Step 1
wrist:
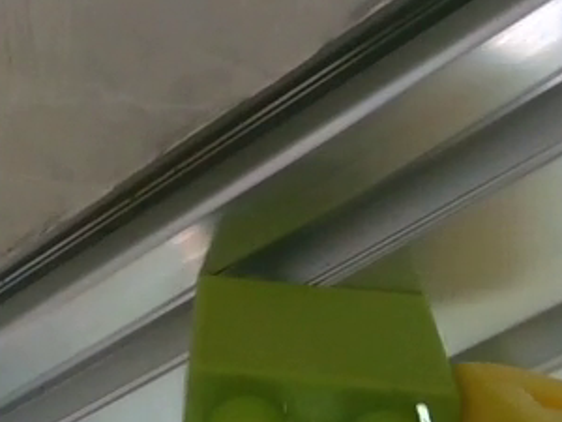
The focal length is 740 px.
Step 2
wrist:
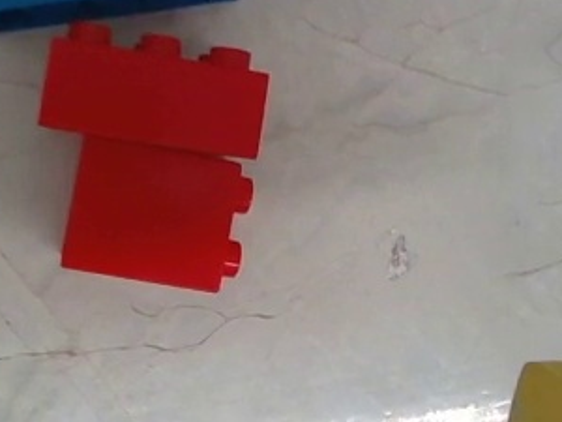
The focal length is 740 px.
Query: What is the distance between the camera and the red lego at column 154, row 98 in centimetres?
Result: around 15.4 centimeters
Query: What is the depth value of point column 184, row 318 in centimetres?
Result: around 19.1 centimeters
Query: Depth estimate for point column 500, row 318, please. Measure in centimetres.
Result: around 21.5 centimeters
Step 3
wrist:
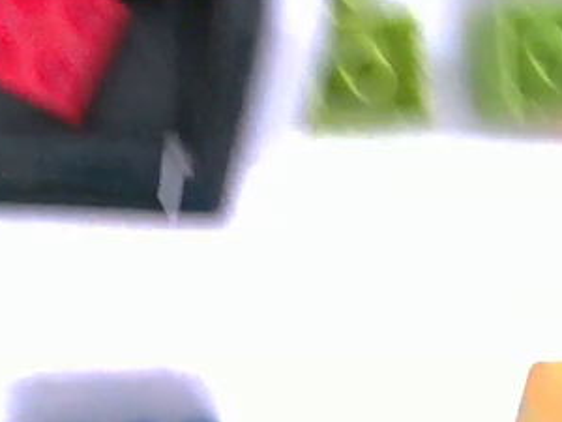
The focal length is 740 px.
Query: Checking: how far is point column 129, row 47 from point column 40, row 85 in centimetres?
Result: around 4.4 centimeters
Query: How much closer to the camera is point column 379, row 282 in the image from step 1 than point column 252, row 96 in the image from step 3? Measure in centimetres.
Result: 5.0 centimeters
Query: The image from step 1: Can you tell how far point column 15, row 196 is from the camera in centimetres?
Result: around 9.6 centimeters
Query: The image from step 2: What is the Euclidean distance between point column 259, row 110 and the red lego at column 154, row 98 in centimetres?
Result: around 2.3 centimeters
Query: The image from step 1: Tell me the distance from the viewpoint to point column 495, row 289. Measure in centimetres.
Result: around 10.4 centimeters
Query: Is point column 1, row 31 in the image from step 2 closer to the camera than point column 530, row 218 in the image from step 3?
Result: yes
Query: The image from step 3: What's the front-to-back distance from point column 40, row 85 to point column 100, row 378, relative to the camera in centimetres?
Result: around 4.6 centimeters
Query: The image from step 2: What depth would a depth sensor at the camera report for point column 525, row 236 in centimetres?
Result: around 21.5 centimeters
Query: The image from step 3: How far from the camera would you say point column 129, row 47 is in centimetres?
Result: around 20.6 centimeters
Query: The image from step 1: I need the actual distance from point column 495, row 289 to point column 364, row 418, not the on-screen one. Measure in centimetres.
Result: around 2.7 centimeters
